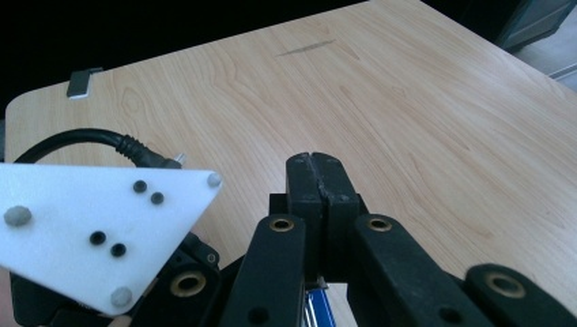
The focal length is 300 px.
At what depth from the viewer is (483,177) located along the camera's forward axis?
0.278m

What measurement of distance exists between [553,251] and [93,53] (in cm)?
64.5

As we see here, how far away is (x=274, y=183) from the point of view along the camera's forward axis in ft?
0.887

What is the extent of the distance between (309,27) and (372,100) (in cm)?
16.7

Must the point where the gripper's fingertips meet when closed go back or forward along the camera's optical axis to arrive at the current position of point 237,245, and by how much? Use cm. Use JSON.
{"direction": "forward", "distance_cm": 12.3}

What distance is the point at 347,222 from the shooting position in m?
0.077

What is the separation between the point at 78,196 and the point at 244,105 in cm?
24.9

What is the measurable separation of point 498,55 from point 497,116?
0.426 feet

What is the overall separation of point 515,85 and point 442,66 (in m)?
0.086

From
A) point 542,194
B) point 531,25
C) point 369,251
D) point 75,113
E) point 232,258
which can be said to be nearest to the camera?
point 369,251

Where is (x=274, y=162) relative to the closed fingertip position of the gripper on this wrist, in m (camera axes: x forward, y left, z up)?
(0.172, 0.022, 0.007)

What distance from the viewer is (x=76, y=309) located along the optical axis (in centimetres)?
12.5

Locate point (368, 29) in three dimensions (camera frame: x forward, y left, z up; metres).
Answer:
(0.431, -0.117, 0.196)

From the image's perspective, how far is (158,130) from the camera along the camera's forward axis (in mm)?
307

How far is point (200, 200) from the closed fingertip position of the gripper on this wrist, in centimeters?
4.4

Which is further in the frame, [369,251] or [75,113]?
[75,113]

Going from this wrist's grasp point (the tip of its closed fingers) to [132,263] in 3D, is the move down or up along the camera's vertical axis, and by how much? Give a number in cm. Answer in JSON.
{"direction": "down", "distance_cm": 2.6}

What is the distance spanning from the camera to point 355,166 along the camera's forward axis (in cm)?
28.3

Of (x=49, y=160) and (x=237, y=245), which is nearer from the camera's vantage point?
(x=237, y=245)

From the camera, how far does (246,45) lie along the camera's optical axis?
401mm

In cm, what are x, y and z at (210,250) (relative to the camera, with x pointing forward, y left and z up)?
(17.1, 4.5, -5.0)

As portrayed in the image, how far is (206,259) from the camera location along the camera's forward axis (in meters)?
0.168

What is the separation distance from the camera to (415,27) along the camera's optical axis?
0.437m

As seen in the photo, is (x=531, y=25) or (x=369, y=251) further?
(x=531, y=25)

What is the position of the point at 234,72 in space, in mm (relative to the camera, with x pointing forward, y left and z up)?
(366, 66, 112)

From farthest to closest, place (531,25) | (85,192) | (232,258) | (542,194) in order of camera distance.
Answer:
(531,25), (542,194), (232,258), (85,192)
